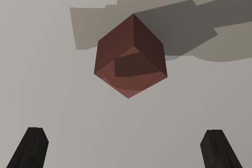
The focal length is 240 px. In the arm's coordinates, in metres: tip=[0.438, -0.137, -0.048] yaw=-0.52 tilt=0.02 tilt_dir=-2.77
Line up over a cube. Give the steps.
Cube: pixel (130, 58)
Spot straight below the gripper: (124, 80)
Offset right in the picture ≈ 0.003 m
Offset up in the picture ≈ 0.017 m
Picture right, in the arm's axes = (cos(yaw), sin(yaw)) = (cos(-0.52), sin(-0.52)) = (0.868, -0.497)
Picture up, in the arm's axes = (-sin(yaw), cos(yaw)) = (0.497, 0.868)
Move = offset right × picture right + offset up × picture up = 0.003 × (0.868, -0.497) + 0.017 × (0.497, 0.868) = (0.011, 0.013) m
Goal = tip + move = (0.438, -0.137) + (0.011, 0.013) = (0.449, -0.124) m
Distance to move = √(0.011² + 0.013²) = 0.017 m
Lined up already (within 0.02 m)? 0.017 < 0.02, so yes
